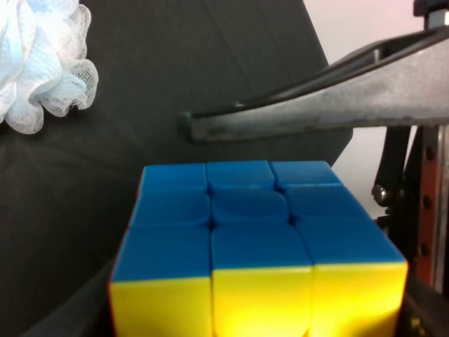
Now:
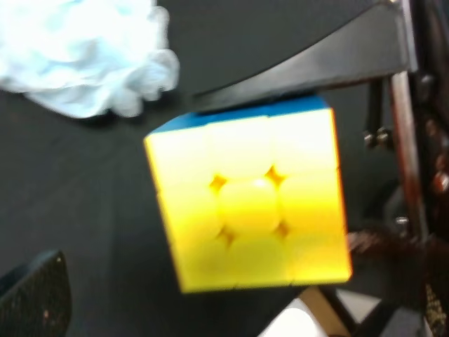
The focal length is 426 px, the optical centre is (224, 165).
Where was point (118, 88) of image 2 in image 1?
[18, 101]
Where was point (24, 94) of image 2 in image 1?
out of view
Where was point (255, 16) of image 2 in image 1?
[181, 23]
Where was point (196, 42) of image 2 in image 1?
[114, 44]
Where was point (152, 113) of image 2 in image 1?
[55, 126]
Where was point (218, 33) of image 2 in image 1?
[140, 36]
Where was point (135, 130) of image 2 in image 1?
[32, 146]
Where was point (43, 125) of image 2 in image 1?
out of view
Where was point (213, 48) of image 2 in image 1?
[133, 54]
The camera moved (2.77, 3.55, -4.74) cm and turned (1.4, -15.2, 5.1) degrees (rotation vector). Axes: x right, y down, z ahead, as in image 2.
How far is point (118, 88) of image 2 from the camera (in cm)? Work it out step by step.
In image 1: (18, 101)
Lens distortion: small
With the camera's turn undone = (18, 101) rotated by (-1.4, 15.2, -5.1) degrees = (141, 129)
Shift in y = 129 - 88 = 41 px
Pixels from centre = 129 - 165 = -36 px
Depth = (focal length * move down - pixels from centre * move ahead) / shift = (426 * 3.55 - (-36) * (-4.74)) / 41 = (1512.3 - 170.64) / 41 = 1341.66 / 41 = 32.7 cm
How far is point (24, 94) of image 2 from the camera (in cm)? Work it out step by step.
In image 1: out of view, so can't triangulate
Estimated depth: about 35.8 cm
